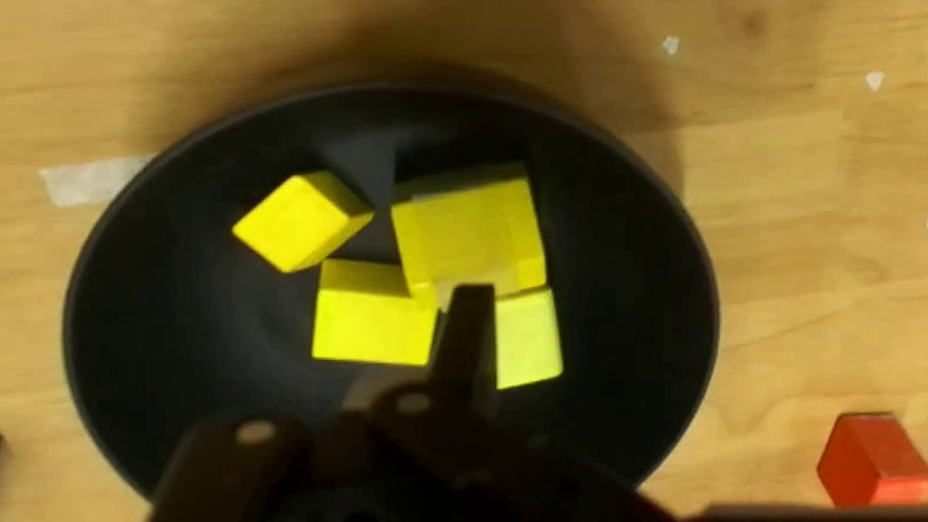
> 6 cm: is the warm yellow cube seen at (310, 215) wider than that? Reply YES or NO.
NO
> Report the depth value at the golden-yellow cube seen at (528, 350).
about 27.2 cm
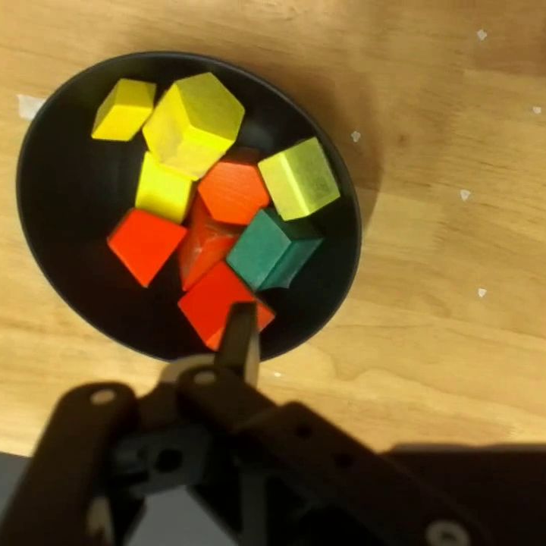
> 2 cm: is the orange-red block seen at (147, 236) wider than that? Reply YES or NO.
YES
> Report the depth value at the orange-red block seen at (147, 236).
about 30.4 cm
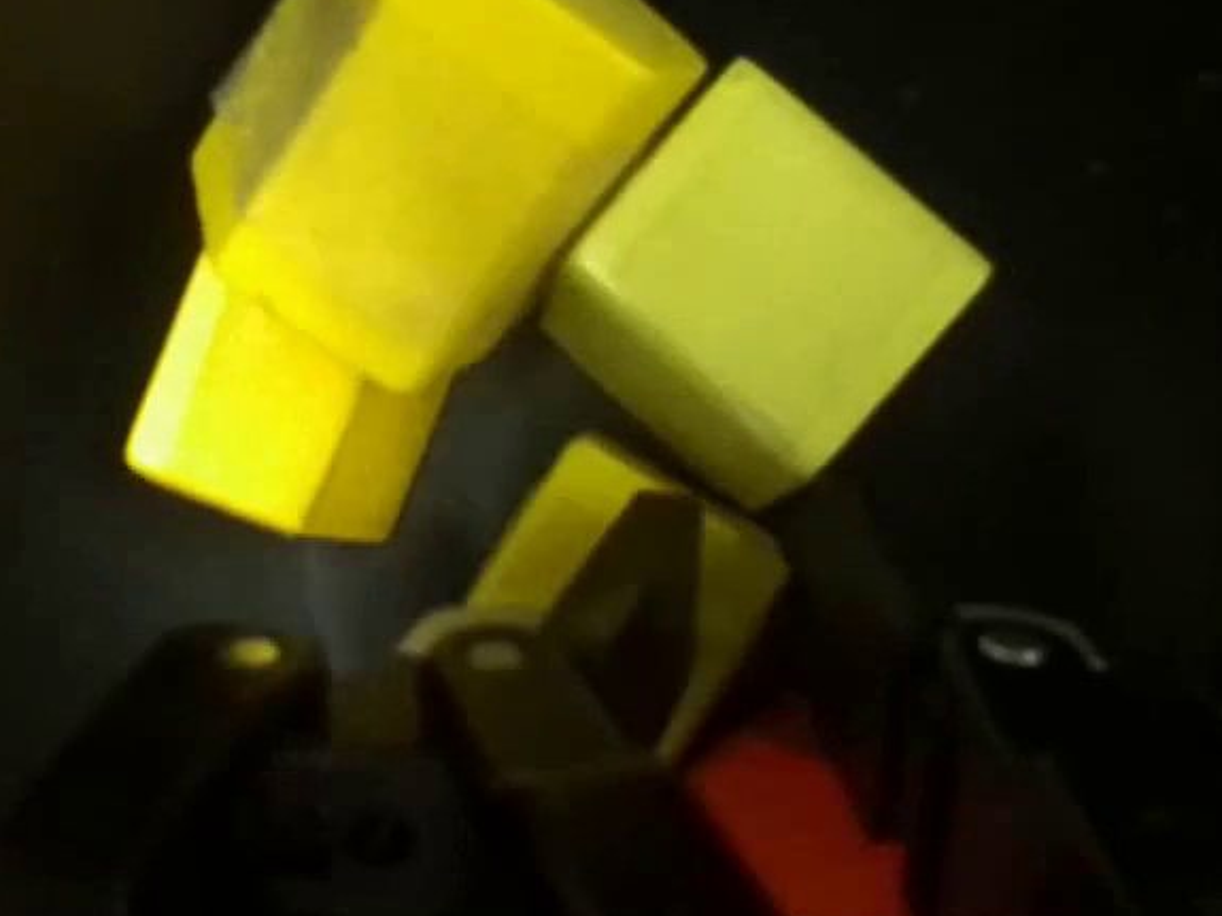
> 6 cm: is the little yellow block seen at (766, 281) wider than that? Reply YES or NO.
NO
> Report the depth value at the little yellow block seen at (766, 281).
about 15.2 cm
